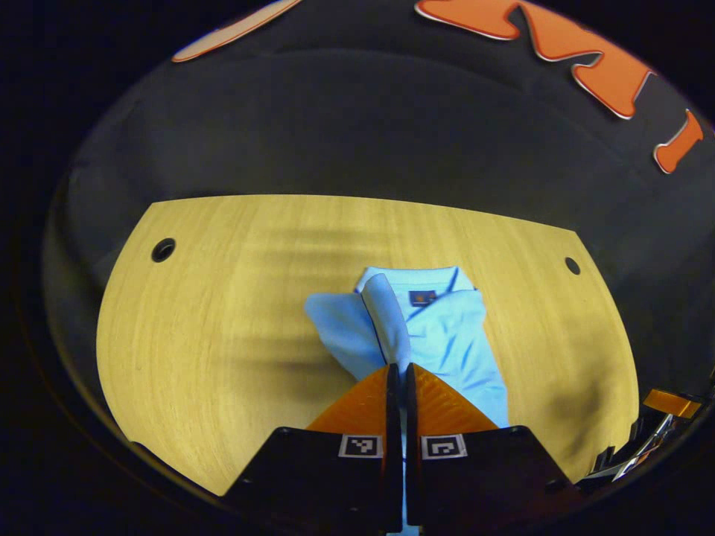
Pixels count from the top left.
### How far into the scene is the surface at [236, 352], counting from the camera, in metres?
0.268 m.

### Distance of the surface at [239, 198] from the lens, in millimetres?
432 mm.

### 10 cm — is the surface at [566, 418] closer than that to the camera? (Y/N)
N.

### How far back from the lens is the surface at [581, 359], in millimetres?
255 mm.

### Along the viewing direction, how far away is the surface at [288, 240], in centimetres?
37.9 cm.

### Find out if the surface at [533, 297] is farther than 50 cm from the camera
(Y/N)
N.

